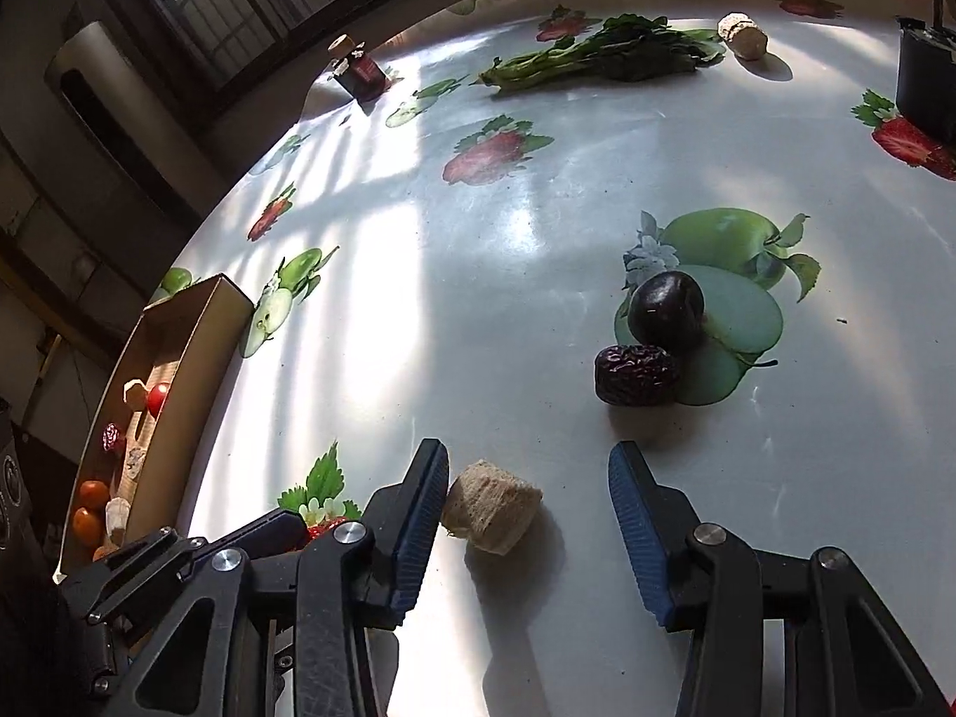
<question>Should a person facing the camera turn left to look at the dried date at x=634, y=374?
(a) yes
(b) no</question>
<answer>a</answer>
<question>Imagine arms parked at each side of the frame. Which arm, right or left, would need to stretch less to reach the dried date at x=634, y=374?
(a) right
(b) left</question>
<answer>a</answer>
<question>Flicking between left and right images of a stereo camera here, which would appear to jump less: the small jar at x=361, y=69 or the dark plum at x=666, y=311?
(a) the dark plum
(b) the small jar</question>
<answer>b</answer>
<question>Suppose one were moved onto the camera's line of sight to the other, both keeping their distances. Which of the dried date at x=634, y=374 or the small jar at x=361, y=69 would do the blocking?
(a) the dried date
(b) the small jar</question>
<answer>a</answer>
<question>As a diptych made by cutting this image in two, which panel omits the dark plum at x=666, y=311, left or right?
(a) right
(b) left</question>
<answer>b</answer>
